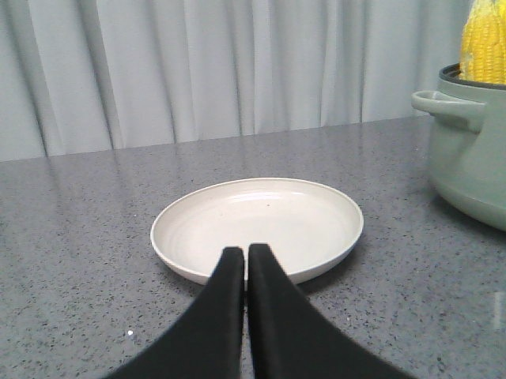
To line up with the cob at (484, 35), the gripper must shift right.
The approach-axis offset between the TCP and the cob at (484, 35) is 30.7 centimeters.
